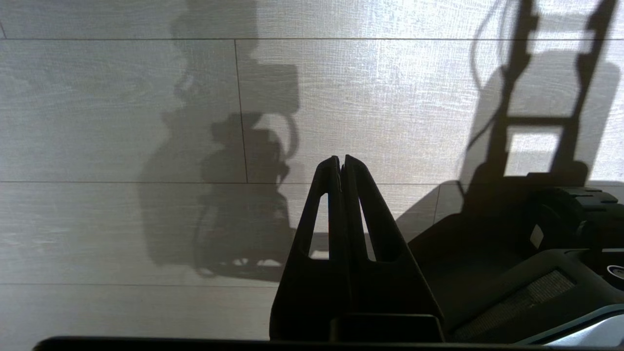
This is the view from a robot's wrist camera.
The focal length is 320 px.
The camera depth at the point at (x=577, y=164) is 43.9 centimetres.
The point at (x=606, y=171) is at a depth of 44.1 centimetres.
Between the point at (x=313, y=78) and the point at (x=55, y=311), the one closer to the camera is the point at (x=313, y=78).
